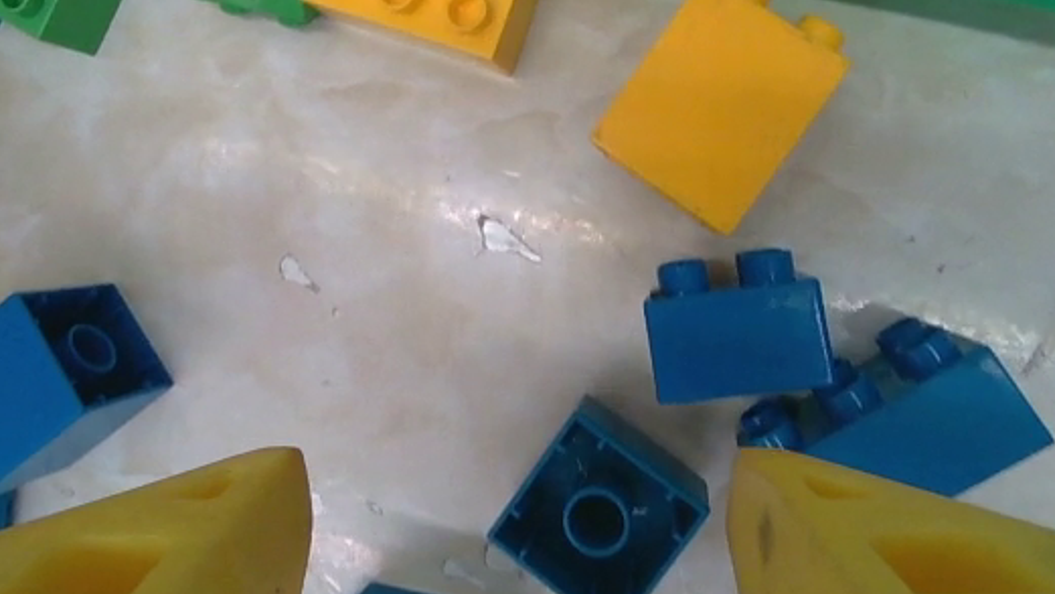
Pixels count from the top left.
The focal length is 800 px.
For the yellow block seen at (727, 92), the width is 3.1 cm.
As the crow flies, the yellow block seen at (727, 92) to the blue brick seen at (606, 511) is 8.7 cm.
The picture puts the yellow block seen at (727, 92) at a depth of 14.5 cm.
The distance from the camera to the blue brick seen at (606, 511) is 16.1 cm.
